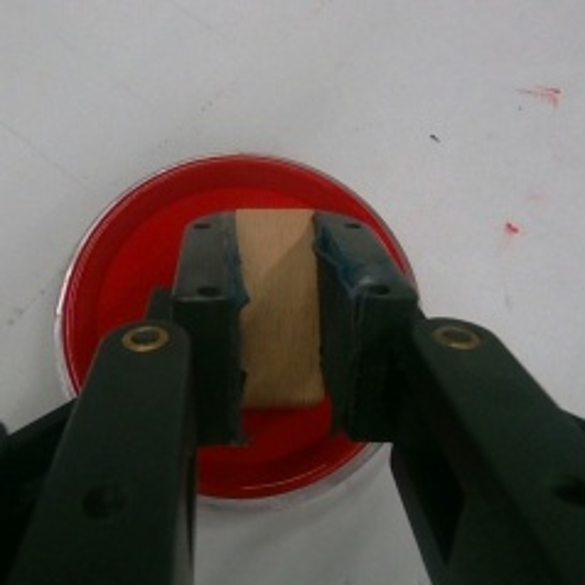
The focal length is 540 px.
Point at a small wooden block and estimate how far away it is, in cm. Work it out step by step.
Position in the image: (278, 306)
Edge pixels: (273, 210), (284, 404)
Span in pixels = √((284 - 273)² + (404 - 210)²) = 194 px
Actual span ≈ 3.7 cm
Depth = focal length · actual span / span in pixels = 540 · 3.7 / 194 = 10.3 cm
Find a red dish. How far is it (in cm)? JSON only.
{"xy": [129, 244], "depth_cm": 12.1}
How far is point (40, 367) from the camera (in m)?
0.126
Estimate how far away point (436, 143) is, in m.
0.144
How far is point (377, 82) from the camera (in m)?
0.149
